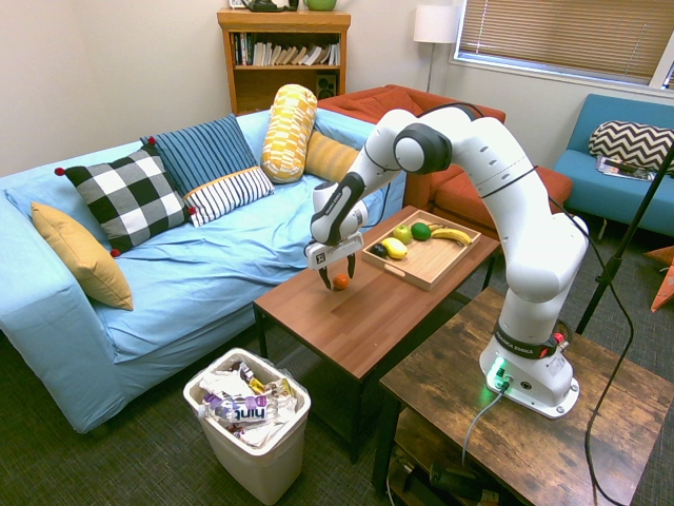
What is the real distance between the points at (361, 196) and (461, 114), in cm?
29.5
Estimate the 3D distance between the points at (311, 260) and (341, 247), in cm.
11.2
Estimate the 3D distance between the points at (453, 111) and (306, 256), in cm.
61.8
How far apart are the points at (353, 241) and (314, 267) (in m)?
0.15
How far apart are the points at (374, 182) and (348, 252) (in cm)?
38.3
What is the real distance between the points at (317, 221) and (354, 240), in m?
0.25
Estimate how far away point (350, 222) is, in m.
1.14
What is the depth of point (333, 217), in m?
1.08
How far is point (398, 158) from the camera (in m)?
0.95
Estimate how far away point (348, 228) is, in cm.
114.0
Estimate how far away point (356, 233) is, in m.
1.32
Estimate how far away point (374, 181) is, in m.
1.00
